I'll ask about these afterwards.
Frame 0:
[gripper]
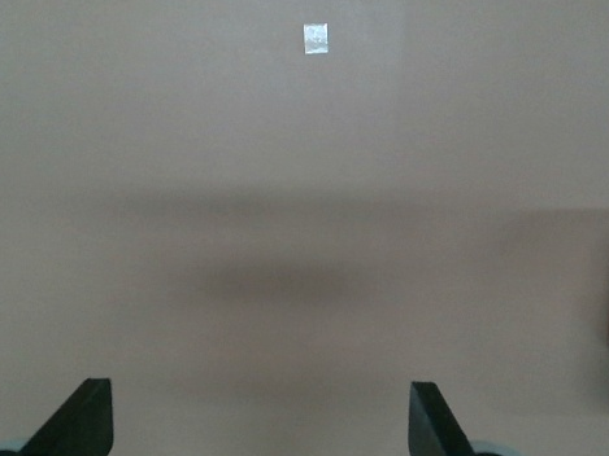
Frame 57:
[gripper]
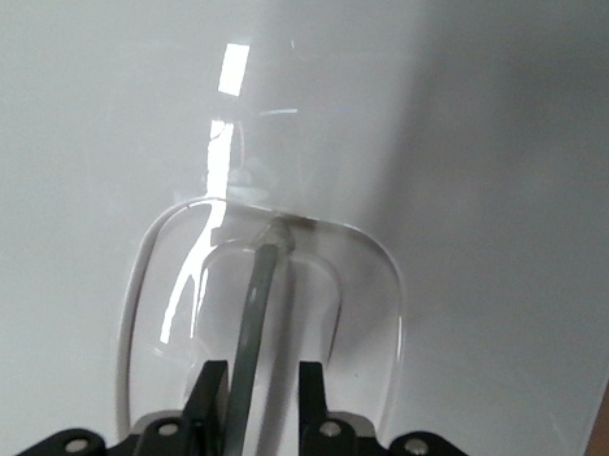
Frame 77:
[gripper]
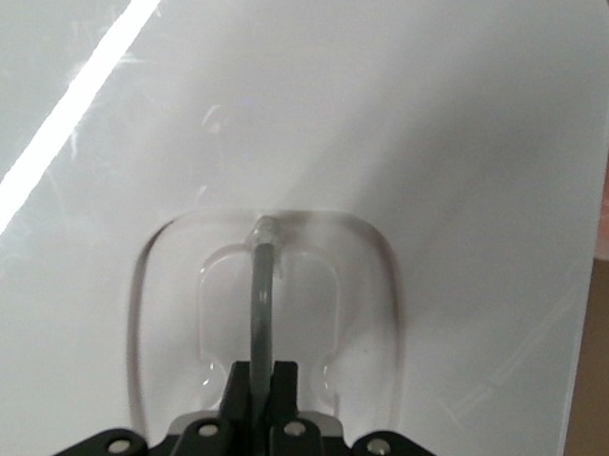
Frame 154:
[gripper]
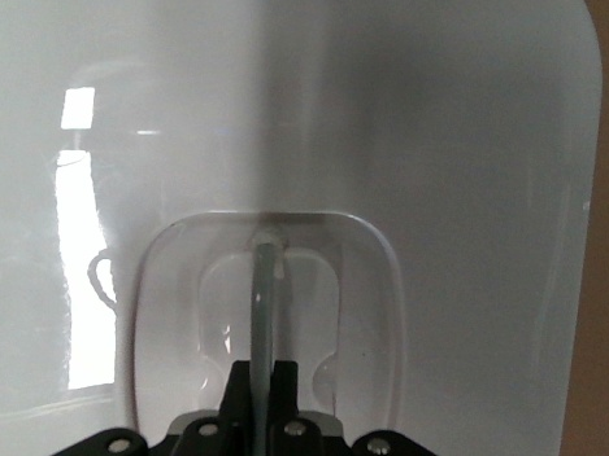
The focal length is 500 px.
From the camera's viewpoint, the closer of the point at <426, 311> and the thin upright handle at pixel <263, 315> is the thin upright handle at pixel <263, 315>.
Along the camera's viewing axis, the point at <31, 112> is 17.6 cm out.
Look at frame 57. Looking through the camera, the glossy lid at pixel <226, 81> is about 18.4 cm away.
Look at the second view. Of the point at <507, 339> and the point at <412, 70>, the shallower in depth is the point at <412, 70>.
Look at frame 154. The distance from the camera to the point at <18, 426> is 19.2 cm.
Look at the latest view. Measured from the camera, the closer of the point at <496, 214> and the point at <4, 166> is the point at <4, 166>.
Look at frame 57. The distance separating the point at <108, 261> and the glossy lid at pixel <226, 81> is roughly 8.9 cm.
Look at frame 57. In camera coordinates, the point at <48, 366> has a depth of 21.2 cm.
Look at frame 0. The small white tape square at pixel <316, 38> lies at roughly 50.6 cm from the camera.
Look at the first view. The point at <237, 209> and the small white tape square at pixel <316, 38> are 19.9 cm apart.
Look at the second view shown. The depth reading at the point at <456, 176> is 18.7 cm.
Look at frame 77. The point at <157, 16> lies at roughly 14.8 cm from the camera.
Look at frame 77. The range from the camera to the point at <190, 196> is 17.1 cm.
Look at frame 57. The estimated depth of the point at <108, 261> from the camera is 20.7 cm.
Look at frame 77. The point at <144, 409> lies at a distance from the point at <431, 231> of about 12.3 cm.
